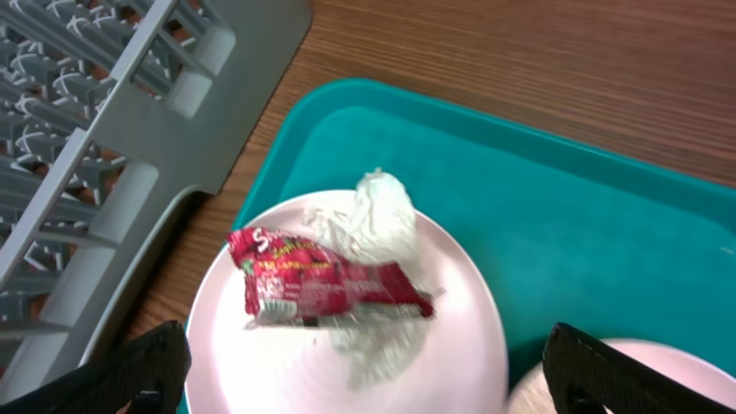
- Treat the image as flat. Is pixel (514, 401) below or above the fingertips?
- below
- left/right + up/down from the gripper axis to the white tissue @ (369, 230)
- right: 2 millimetres; down: 39 millimetres
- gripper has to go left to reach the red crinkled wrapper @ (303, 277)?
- yes
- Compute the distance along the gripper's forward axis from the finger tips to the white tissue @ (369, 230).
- 132 millimetres
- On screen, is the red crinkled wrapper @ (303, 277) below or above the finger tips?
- above
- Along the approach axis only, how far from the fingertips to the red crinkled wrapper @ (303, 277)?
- 93 millimetres
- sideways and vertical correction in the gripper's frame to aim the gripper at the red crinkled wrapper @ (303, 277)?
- left: 34 millimetres; down: 47 millimetres
